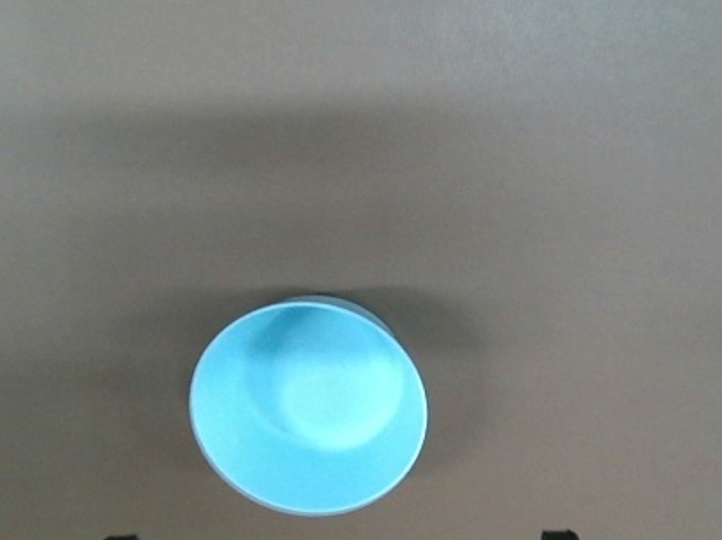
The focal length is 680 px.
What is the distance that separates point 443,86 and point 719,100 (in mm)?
135

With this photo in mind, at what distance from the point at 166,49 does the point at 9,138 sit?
98 mm

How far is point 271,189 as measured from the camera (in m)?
0.357

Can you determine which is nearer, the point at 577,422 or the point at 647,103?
the point at 647,103

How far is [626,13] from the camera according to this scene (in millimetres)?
319

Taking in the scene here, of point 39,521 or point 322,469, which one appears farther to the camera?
point 39,521

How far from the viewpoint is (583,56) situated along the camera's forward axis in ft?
1.069

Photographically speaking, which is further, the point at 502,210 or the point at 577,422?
the point at 577,422

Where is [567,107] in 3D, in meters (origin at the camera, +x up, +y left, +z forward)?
(0.080, -0.102, 0.333)

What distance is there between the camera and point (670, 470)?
1.253ft

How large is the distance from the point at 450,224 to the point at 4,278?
0.816 feet

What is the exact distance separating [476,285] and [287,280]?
10.2 centimetres

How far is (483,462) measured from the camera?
15.38 inches

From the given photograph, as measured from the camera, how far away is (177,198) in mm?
362

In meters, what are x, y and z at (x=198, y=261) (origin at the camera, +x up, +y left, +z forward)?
(0.004, 0.088, 0.371)

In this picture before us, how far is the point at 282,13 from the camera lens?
33.3 centimetres

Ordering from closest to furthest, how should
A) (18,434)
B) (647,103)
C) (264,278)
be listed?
(647,103) → (264,278) → (18,434)

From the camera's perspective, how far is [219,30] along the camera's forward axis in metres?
0.337

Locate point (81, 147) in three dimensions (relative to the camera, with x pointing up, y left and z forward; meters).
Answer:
(0.063, 0.145, 0.359)

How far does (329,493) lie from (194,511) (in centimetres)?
10.4

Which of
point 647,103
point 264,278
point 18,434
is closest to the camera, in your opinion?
point 647,103

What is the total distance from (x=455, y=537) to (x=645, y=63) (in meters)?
0.287

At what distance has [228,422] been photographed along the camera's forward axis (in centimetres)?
36.7
